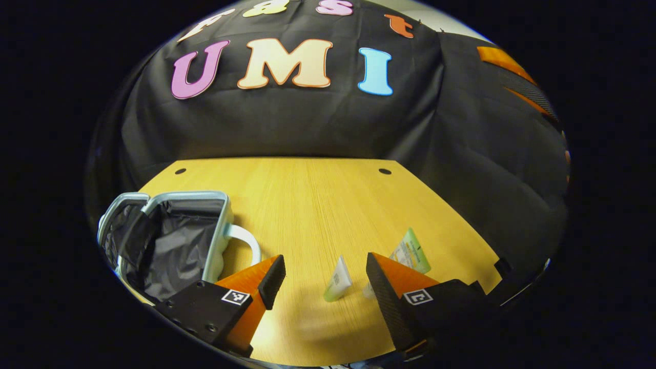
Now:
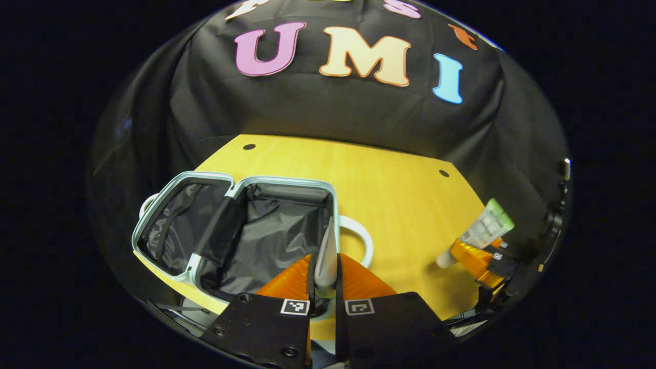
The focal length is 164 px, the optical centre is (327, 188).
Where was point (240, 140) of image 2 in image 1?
[174, 166]
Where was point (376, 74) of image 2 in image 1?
[294, 79]
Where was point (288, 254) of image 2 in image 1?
[188, 266]
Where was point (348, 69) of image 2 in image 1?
[265, 79]
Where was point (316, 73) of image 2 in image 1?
[236, 88]
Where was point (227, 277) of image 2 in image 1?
[147, 282]
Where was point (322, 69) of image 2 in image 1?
[239, 83]
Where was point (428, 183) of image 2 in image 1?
[364, 184]
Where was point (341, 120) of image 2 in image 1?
[263, 133]
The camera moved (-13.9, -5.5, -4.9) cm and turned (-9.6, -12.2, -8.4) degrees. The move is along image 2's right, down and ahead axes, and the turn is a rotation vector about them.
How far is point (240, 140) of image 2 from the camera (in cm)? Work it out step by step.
Same point in image 1: (174, 166)
Lens distortion: too large to triangulate
Estimated depth ≈ 65.6 cm
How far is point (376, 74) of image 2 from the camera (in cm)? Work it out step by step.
Same point in image 1: (294, 79)
Lens distortion: too large to triangulate
Estimated depth ≈ 44.6 cm
